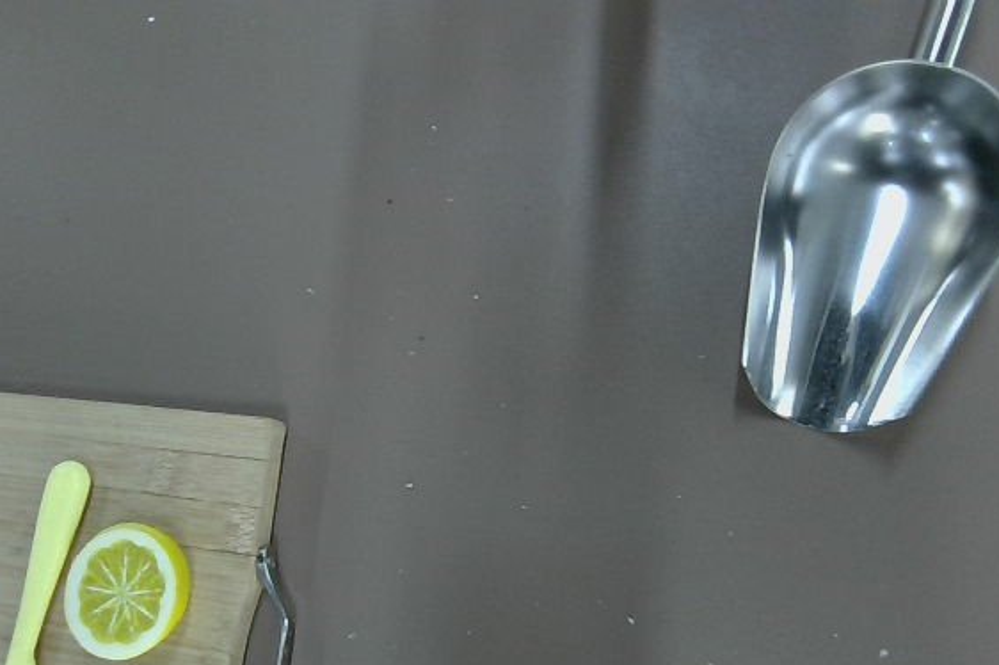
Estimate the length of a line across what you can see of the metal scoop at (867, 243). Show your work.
Physical size ≈ 14.8 cm
Edge pixels: (782, 414), (956, 68)
Apparent size = √((956 − 782)² + (414 − 68)²) = 387 px
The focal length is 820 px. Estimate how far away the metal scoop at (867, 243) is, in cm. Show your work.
Distance from the camera = focal length × physical size / apparent size = 820 × 14.8 / 387 = 31.4 cm
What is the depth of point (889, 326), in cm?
33.3
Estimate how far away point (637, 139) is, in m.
0.390
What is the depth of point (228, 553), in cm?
38.3
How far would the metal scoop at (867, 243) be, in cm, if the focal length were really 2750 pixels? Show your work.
Distance from the camera = focal length × physical size / apparent size = 2750 × 14.8 / 387 = 105.2 cm
